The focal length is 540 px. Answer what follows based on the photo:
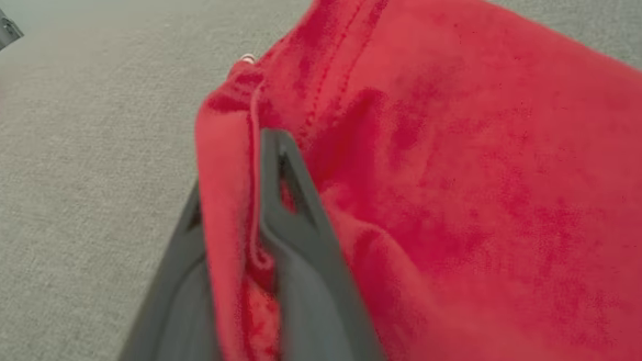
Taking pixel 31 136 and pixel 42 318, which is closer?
pixel 42 318

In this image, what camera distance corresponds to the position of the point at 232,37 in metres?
0.35

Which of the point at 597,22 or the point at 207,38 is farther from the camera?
the point at 207,38

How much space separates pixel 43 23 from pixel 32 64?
636 mm

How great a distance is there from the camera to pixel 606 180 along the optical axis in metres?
0.16

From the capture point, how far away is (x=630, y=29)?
242 millimetres

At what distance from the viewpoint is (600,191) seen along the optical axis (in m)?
0.16

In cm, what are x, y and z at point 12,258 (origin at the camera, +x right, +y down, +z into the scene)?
(-15.8, 4.2, 26.6)

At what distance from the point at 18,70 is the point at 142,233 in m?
0.31

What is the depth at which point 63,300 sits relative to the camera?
0.24 metres

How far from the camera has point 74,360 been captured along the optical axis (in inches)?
8.46

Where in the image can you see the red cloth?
(574, 205)

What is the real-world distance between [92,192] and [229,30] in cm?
15.0

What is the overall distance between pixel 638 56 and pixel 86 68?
353mm

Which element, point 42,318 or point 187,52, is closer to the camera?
point 42,318

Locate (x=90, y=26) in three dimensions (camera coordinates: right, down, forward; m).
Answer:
(-0.216, -0.144, 0.475)

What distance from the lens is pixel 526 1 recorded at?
280 mm

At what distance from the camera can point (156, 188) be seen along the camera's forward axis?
26.4 centimetres
